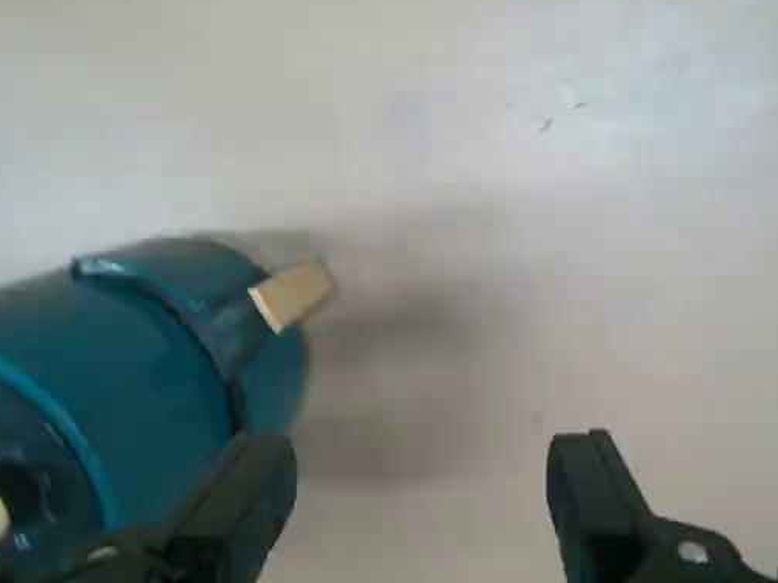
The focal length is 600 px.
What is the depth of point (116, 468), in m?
0.310
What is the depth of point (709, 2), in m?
0.489
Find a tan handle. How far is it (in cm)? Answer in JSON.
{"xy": [291, 293], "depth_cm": 48.2}
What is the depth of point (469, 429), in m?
0.557
